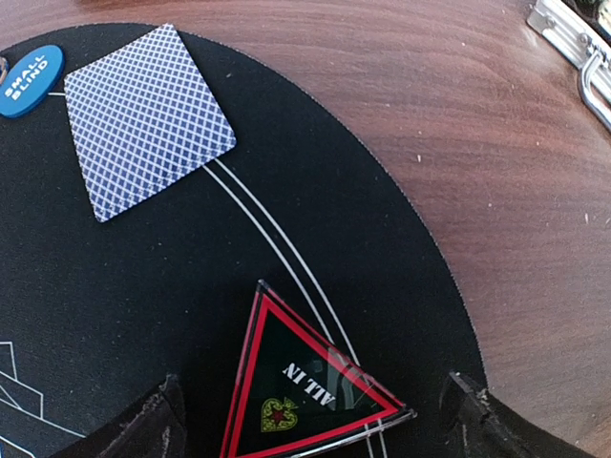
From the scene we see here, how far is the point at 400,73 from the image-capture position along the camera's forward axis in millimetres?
140

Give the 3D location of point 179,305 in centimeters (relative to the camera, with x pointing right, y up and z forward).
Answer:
(-4.5, -2.7, 10.2)

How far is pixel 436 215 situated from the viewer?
122 millimetres

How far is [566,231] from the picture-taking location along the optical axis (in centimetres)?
12.7

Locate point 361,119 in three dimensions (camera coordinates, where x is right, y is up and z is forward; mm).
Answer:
(22, 45, 130)

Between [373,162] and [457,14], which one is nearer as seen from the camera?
[373,162]

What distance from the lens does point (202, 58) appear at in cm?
12.8

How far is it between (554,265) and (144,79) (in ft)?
0.678

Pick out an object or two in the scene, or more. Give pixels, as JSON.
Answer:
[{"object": "blue small-blind button", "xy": [30, 80]}]

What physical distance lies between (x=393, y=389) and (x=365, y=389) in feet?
0.040

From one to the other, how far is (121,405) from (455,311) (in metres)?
0.128

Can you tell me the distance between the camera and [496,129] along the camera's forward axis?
0.138m

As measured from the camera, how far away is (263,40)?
139mm

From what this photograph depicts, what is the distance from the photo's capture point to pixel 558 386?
10.7 cm

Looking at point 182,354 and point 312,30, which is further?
point 312,30

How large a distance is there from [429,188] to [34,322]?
0.170 metres

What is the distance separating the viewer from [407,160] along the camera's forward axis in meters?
0.127

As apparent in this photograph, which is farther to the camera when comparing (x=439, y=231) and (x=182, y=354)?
(x=439, y=231)
